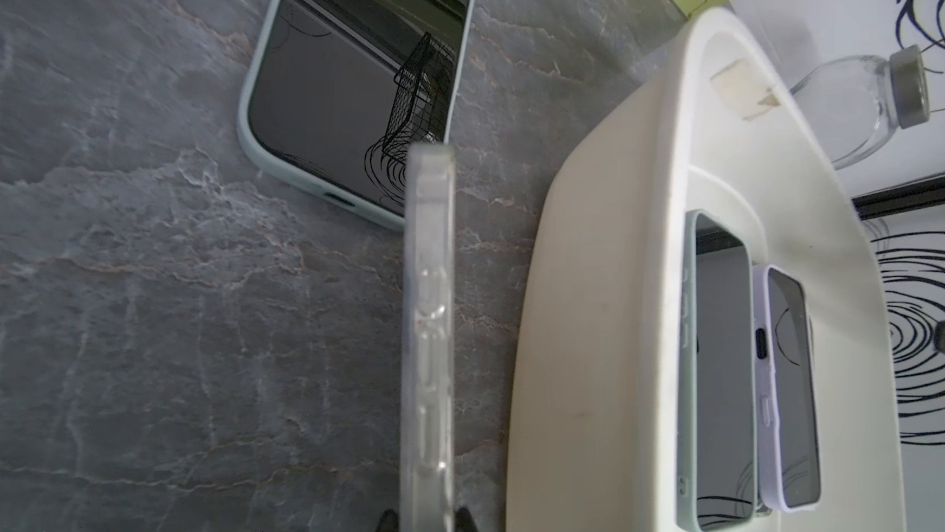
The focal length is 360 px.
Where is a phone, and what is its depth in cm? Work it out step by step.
Pixel: (353, 76)
Endpoints: (247, 73), (450, 112)
Span in the image = √((450 − 247)² + (112 − 73)²) = 207 px
Actual span ≈ 7.8 cm
Distance = focal length × actual span / span in the image = 360 × 7.8 / 207 = 13.6 cm
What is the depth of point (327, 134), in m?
0.126
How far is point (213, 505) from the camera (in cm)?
10.6
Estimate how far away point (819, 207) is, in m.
0.239
